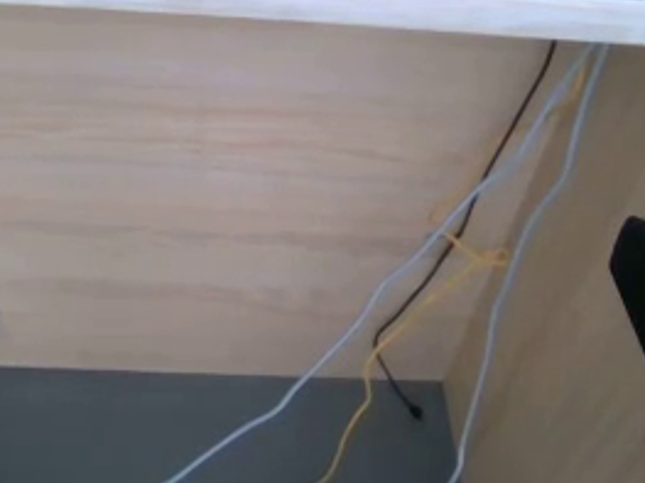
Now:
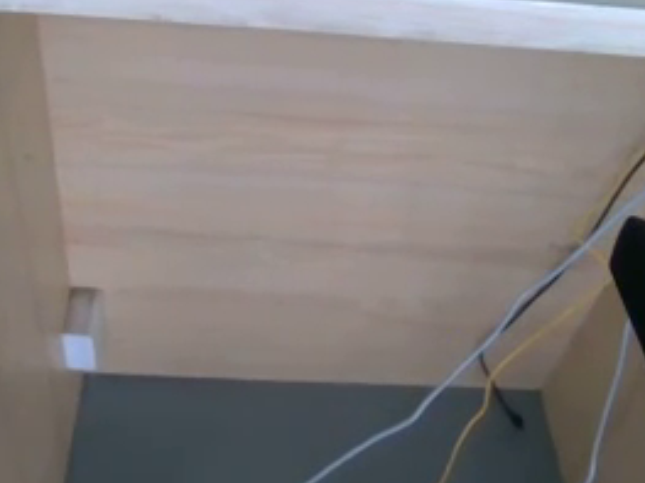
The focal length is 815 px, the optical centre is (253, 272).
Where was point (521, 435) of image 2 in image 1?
[419, 426]
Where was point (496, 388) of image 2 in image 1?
[390, 379]
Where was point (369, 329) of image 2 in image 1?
[259, 320]
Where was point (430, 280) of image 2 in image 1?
[311, 270]
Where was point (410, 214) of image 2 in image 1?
[279, 202]
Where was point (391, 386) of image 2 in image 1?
[283, 377]
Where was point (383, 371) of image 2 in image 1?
[281, 363]
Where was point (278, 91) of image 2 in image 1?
[126, 79]
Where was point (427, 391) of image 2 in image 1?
[327, 382]
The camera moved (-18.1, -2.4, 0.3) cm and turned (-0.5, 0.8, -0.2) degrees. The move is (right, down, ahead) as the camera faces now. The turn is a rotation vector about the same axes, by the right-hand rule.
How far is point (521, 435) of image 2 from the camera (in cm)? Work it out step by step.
Same point in image 1: (419, 426)
Lens distortion: small
Without the rotation = (419, 426) rotated by (0.5, -0.8, 0.2) degrees = (406, 419)
Parallax in x = 406 − 521 = -115 px
Pixels from centre = 406 − 253 = 153 px
Depth = (focal length × move right − pixels from centre × move ahead) / parallax = (815 × (-18.1) − 153 × 0.3) / (-115) = (-14751.5 − 45.9) / (-115) = -14797.4 / (-115) = 128.7 cm
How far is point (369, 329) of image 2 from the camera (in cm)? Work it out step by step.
Same point in image 1: (259, 320)
Lens distortion: small
Without the rotation = (259, 320) rotated by (0.5, -0.8, 0.2) degrees = (247, 313)
Parallax in x = 247 − 369 = -122 px
Pixels from centre = 247 − 253 = -6 px
Depth = (focal length × move right − pixels from centre × move ahead) / parallax = (815 × (-18.1) − (-6) × 0.3) / (-122) = (-14751.5 − (-1.8)) / (-122) = -14749.7 / (-122) = 120.9 cm
